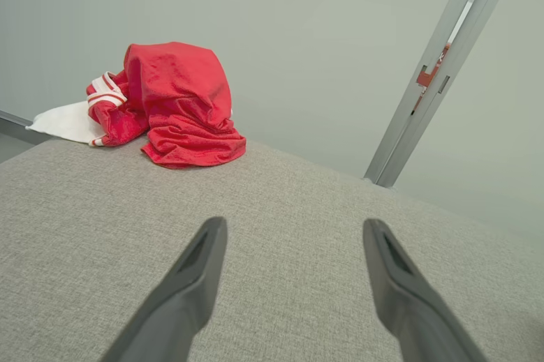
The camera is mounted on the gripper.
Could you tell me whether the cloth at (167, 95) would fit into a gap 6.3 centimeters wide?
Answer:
no
